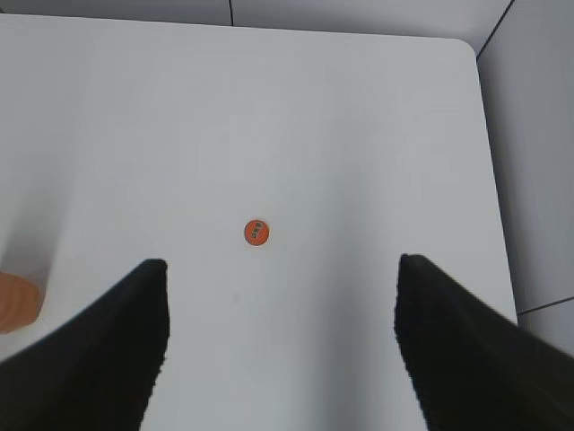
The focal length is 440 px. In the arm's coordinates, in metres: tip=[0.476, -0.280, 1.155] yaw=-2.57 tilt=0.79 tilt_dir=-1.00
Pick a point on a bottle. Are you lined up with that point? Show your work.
Bottle: at (17, 303)
Going straight down, the gripper lands at: (279, 347)
Gap right in the picture ≈ -0.267 m
Gap up in the picture ≈ 0.046 m
Picture right, in the arm's axes = (cos(yaw), sin(yaw)) = (cos(-2.57), sin(-2.57)) = (-0.841, -0.541)
Picture up, in the arm's axes = (-sin(yaw), cos(yaw)) = (0.541, -0.841)
Move = gap right × picture right + gap up × picture up = -0.267 × (-0.841, -0.541) + 0.046 × (0.541, -0.841) = (0.249, 0.106) m
Target = tip + move = (0.476, -0.280) + (0.249, 0.106) = (0.725, -0.174) m
Distance to move = √(0.249² + 0.106²) = 0.271 m
Lined up (within 0.02 m)? 0.271 ≥ 0.02, so no
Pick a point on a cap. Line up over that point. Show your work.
Cap: at (256, 233)
Going straight down, the gripper lands at: (279, 347)
Gap right in the picture ≈ -0.027 m
Gap up in the picture ≈ 0.129 m
Picture right, in the arm's axes = (cos(yaw), sin(yaw)) = (cos(-2.57), sin(-2.57)) = (-0.841, -0.541)
Picture up, in the arm's axes = (-sin(yaw), cos(yaw)) = (0.541, -0.841)
Move = gap right × picture right + gap up × picture up = -0.027 × (-0.841, -0.541) + 0.129 × (0.541, -0.841) = (0.092, -0.094) m
Target = tip + move = (0.476, -0.280) + (0.092, -0.094) = (0.568, -0.374) m
Distance to move = √(0.092² + (-0.094)²) = 0.132 m
Lined up already (within 0.02 m)? 0.132 ≥ 0.02, so no
